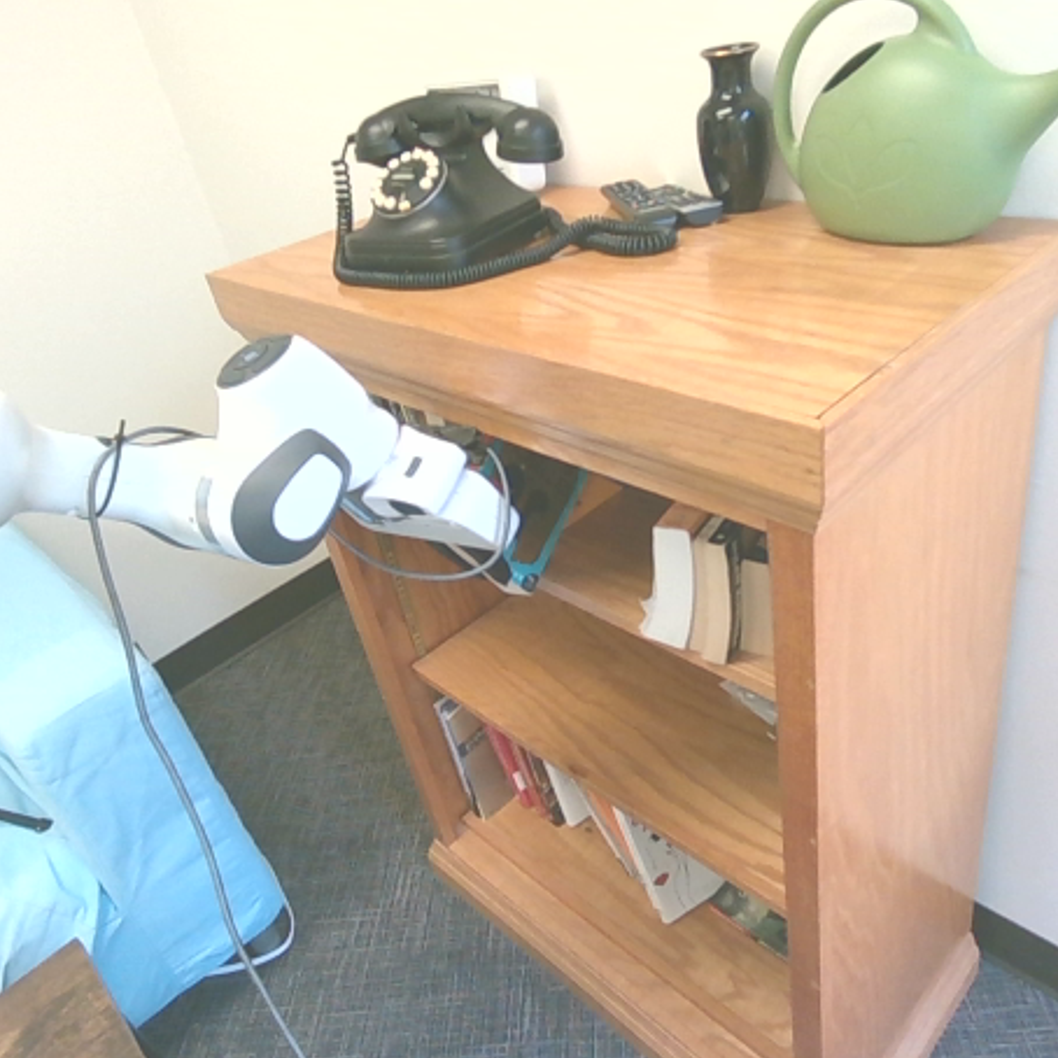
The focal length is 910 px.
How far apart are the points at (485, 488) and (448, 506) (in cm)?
3.7
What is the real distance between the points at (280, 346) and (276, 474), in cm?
10.0
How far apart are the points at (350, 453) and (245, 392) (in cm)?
9.4
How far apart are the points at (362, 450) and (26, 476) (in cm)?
24.5
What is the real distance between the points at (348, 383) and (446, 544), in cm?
21.8
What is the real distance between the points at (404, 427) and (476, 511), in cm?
9.7
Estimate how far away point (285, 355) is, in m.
0.68
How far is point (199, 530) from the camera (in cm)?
70.4
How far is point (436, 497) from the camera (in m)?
0.75
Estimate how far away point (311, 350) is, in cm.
70.2
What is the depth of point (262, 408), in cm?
67.9
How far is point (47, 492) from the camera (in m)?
0.65
